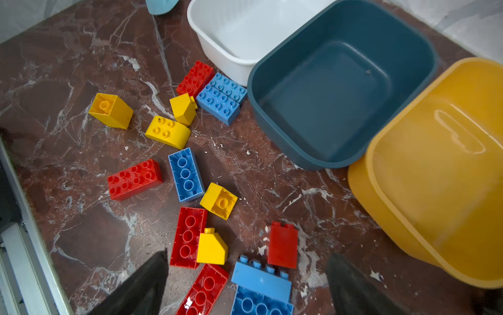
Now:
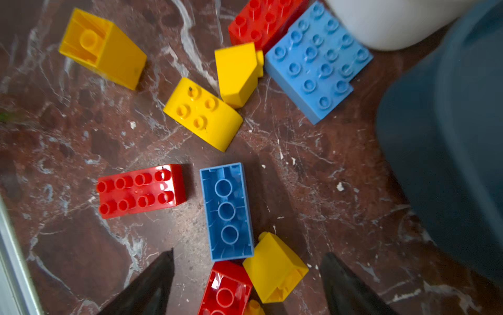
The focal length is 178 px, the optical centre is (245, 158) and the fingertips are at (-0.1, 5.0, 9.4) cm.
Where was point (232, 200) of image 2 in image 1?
[187, 167]
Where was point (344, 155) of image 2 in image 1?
[247, 137]
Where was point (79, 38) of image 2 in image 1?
[99, 105]
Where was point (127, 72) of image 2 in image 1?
[123, 119]
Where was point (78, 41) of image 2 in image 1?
[99, 106]
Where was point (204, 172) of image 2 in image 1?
[171, 156]
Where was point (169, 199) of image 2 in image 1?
[153, 176]
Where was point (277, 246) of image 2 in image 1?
[215, 185]
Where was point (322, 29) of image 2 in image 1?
[222, 83]
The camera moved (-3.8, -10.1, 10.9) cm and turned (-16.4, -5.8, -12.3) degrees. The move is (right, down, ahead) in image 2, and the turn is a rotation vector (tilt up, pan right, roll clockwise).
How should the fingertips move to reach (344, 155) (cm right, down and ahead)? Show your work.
Match in image 1: (247, 137)
Lens distortion: small
Without the rotation = (247, 137) rotated by (16.4, 5.8, 12.3) degrees = (277, 85)
Parallax in y = 85 - 155 = -70 px
Pixels from centre = 85 - 158 = -73 px
Depth = (focal length · move down - pixels from centre · move ahead) / parallax = (178 · (-10.1) - (-73) · 10.9) / (-70) = (-1797.8 - (-795.7)) / (-70) = -1002.1 / (-70) = 14.3 cm
Right of the camera ≈ 8.1 cm
Down from the camera ≈ -0.2 cm
Offset = (right, down, depth) - fingertips = (8.1, -0.2, 14.3) - (-0.1, 5.0, 9.4) = (8.2, -5.2, 4.9) cm
Would the fingertips close on that exact spot? no
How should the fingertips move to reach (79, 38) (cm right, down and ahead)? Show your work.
Match in image 1: (99, 105)
Lens distortion: small
Without the rotation = (99, 105) rotated by (16.4, 5.8, 12.3) degrees = (128, 17)
Parallax in x = 128 - 79 = 49 px
Pixels from centre = 128 - 245 = -117 px
Depth = (focal length · move right - pixels from centre · move ahead) / parallax = (178 · (-3.8) - (-117) · 10.9) / 49 = (-676.4 - (-1275.3)) / 49 = 598.9 / 49 = 12.2 cm
Right of the camera ≈ -11.4 cm
Down from the camera ≈ -7.7 cm
Offset = (right, down, depth) - fingertips = (-11.4, -7.7, 12.2) - (-0.1, 5.0, 9.4) = (-11.3, -12.7, 2.8) cm
Would the fingertips close on that exact spot? no
